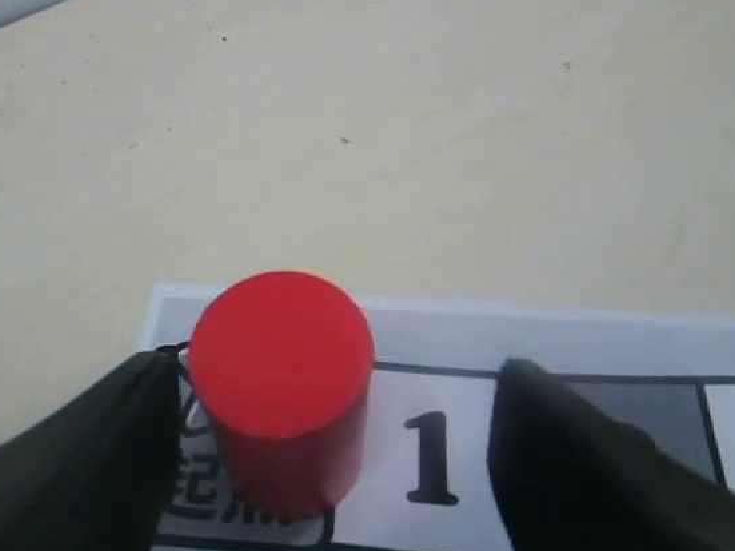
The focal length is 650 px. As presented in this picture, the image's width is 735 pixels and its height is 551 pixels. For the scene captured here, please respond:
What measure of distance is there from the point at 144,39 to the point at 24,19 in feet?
0.173

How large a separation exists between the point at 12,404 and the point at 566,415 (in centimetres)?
14.1

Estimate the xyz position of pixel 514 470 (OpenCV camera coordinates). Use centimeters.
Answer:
(2.4, 3.2, 11.2)

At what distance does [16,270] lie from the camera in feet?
0.629

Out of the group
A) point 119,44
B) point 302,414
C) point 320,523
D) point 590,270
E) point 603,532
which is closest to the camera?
point 603,532

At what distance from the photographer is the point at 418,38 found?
0.253m

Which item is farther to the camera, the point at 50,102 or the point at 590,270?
the point at 50,102

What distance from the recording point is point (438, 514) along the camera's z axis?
15.7cm

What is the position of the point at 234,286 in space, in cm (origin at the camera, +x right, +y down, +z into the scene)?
(-2.6, 0.2, 12.9)

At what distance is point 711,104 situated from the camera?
233 mm

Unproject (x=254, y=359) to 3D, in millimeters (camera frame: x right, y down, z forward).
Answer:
(-21, 15, 120)

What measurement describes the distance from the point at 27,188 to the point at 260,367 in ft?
0.444

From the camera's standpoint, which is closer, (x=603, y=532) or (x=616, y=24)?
(x=603, y=532)

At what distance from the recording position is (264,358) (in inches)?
4.73

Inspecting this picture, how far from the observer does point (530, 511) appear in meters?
0.106

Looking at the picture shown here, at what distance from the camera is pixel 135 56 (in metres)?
0.246

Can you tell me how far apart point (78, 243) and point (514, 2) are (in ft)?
0.625

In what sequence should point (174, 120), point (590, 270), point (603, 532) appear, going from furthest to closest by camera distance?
1. point (174, 120)
2. point (590, 270)
3. point (603, 532)

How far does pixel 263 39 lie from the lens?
252 mm

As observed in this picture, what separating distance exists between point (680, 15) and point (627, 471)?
9.29 inches

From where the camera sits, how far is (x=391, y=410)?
0.558ft

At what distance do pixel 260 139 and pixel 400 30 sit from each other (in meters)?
0.078

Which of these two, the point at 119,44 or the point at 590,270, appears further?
the point at 119,44
